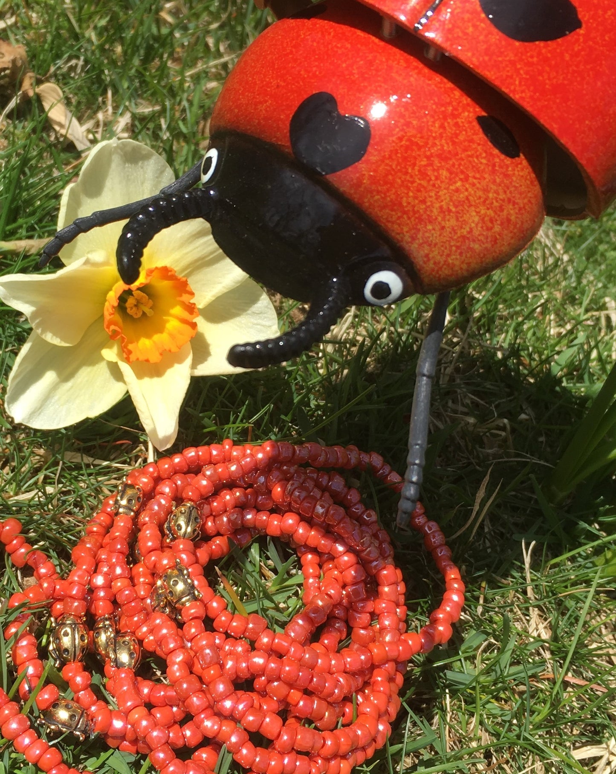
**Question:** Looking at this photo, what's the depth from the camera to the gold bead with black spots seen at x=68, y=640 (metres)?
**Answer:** Close to 0.265 metres.

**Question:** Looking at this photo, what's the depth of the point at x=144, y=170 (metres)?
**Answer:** Close to 0.283 metres.

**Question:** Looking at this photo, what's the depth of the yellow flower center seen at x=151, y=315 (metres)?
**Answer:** Close to 0.286 metres.

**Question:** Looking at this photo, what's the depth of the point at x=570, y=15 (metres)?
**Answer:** Close to 0.221 metres.

